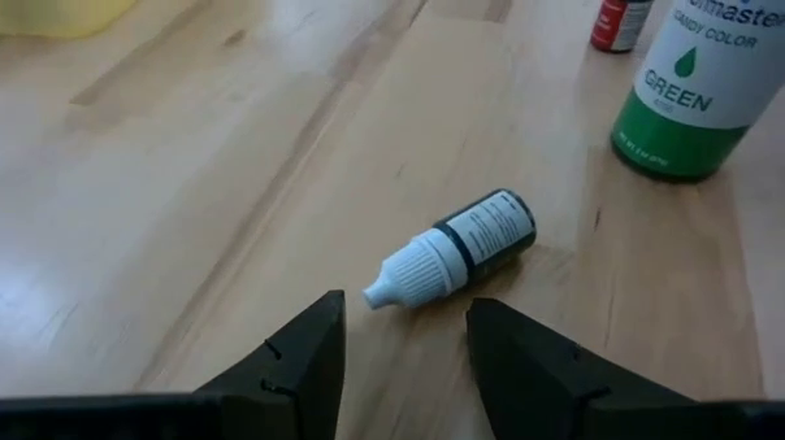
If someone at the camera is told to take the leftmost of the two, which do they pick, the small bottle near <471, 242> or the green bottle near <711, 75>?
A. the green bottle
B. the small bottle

B. the small bottle

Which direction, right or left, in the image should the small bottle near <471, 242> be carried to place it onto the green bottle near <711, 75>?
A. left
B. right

B. right

